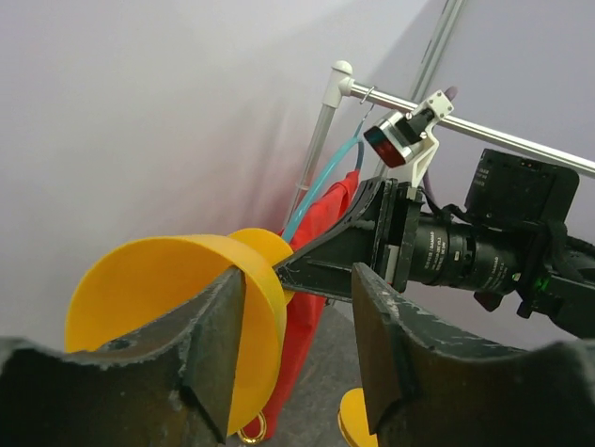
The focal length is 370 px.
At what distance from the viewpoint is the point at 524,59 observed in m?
0.740

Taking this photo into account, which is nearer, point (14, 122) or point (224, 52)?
point (14, 122)

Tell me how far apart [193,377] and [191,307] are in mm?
25

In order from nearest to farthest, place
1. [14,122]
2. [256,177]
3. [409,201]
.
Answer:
[409,201] → [14,122] → [256,177]

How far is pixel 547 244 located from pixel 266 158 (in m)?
0.433

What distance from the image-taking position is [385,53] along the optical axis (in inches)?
28.20

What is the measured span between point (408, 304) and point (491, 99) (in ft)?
2.758

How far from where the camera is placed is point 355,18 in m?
0.615

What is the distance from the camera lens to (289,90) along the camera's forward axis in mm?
581

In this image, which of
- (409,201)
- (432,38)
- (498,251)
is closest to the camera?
(409,201)

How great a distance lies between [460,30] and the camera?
812mm

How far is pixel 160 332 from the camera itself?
82mm

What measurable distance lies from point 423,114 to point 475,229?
0.102 m

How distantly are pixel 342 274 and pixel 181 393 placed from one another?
0.228m

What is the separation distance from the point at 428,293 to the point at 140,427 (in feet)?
2.960

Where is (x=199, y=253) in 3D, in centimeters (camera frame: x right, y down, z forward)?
(-4.5, 1.4, 17.0)

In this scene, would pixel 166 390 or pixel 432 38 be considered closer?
pixel 166 390

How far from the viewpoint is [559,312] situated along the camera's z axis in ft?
0.900

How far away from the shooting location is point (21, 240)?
0.417 m

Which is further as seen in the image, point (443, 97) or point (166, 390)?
point (443, 97)

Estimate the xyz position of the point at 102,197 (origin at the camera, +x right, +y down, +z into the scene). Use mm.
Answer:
(-242, -33, 456)

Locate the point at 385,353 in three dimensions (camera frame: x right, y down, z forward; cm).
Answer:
(2.1, 3.1, 8.8)

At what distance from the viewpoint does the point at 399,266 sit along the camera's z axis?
272 millimetres
